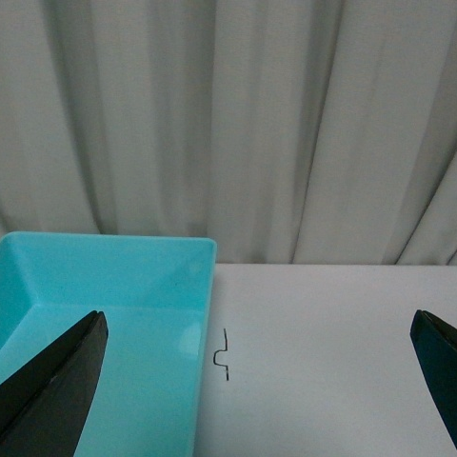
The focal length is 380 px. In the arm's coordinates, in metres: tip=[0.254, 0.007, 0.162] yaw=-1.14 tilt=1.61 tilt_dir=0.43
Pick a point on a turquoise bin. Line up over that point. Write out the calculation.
Turquoise bin: at (57, 324)
Spot straight below the gripper: below the image
Error right in the image ≈ -0.195 m
Error up in the image ≈ 0.267 m
Image right, in the arm's axes = (cos(yaw), sin(yaw)) = (cos(-1.14), sin(-1.14)) = (0.418, -0.909)
Image up, in the arm's axes = (-sin(yaw), cos(yaw)) = (0.909, 0.418)
Move = error right · image right + error up · image up = -0.195 · (0.418, -0.909) + 0.267 · (0.909, 0.418) = (0.161, 0.289) m
Goal = tip + move = (0.254, 0.007) + (0.161, 0.289) = (0.415, 0.296) m
Distance to move = √(0.161² + 0.289²) = 0.331 m
Lined up already (within 0.02 m)? 0.331 ≥ 0.02, so no
